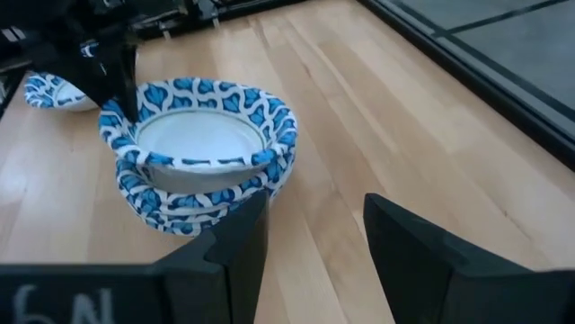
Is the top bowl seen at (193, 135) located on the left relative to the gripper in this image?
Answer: yep
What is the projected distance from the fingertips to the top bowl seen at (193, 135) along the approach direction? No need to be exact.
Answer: approximately 21 centimetres
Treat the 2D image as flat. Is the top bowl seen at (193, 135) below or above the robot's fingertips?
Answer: above
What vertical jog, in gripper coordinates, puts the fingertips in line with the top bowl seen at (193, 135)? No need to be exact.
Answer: down by 3 centimetres
